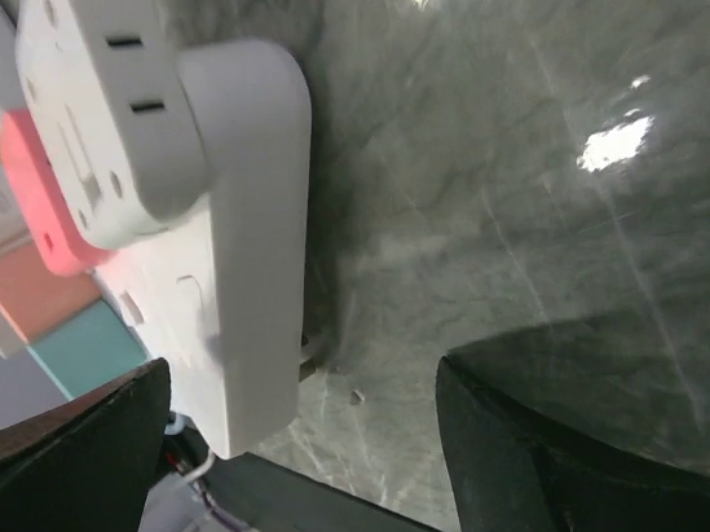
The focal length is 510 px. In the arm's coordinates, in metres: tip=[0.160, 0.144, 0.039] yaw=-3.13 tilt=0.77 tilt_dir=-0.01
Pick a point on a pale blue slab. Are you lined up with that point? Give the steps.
Pale blue slab: at (92, 348)
Spot straight below the gripper: (366, 316)
Error right in the picture ≈ -0.134 m
Error up in the picture ≈ -0.089 m
Picture right, in the arm's axes = (cos(yaw), sin(yaw)) = (cos(-3.13), sin(-3.13)) = (-1.000, -0.012)
Picture up, in the arm's axes = (-sin(yaw), cos(yaw)) = (0.012, -1.000)
Move = error right · picture right + error up · picture up = -0.134 · (-1.000, -0.012) + (-0.089) · (0.012, -1.000) = (0.133, 0.091) m
Target = tip + move = (0.160, 0.144) + (0.133, 0.091) = (0.293, 0.235) m
Distance to move = √(0.133² + 0.091²) = 0.161 m
Lined up (within 0.02 m)? 0.161 ≥ 0.02, so no
